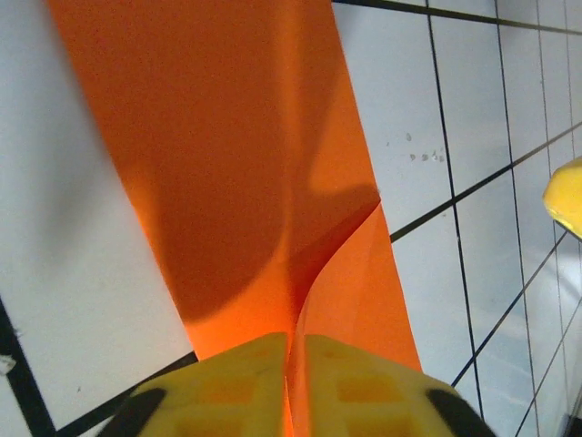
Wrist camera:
please estimate depth for the orange sheet at (227,164)
(in cm)
Around 10.3 cm.
Check whether the point at (167,116) lies at a greater depth than the point at (558,52).
No.
Going by depth from the camera, is the point at (319,31) the nearer one relative to the point at (466,110)?
Yes.
Say which is more distant from the camera: the point at (576,220) or the point at (231,417).
The point at (576,220).
